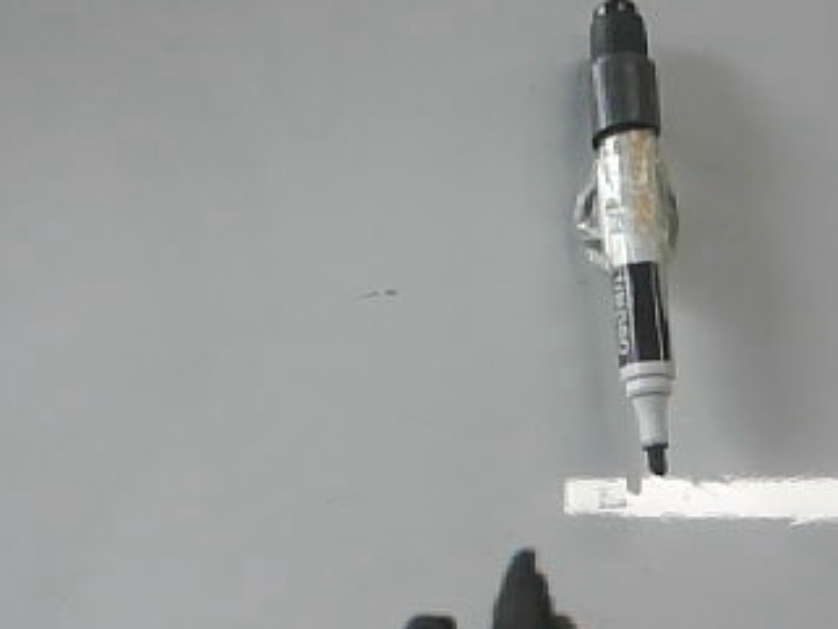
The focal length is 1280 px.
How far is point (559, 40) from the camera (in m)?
0.385
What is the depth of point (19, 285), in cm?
36.9
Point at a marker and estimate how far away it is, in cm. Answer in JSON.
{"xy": [625, 212], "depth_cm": 35.2}
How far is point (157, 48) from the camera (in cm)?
38.0
